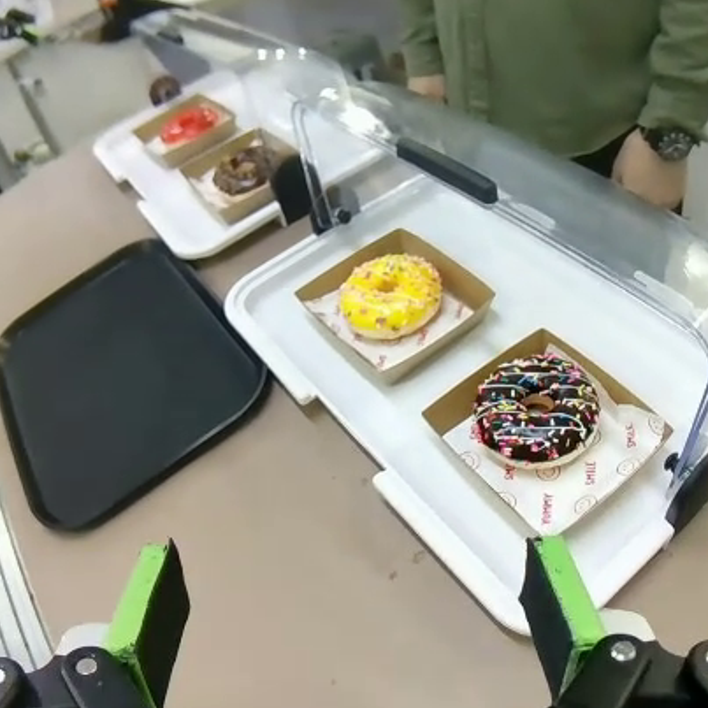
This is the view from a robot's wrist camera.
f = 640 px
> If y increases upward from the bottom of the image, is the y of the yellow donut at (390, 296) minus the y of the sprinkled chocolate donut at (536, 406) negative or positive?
positive
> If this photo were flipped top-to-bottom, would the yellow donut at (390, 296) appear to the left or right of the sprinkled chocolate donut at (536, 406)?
left
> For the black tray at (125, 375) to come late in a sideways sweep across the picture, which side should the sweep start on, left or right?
right
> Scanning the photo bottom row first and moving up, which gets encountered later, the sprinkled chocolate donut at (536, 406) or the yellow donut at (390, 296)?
the yellow donut
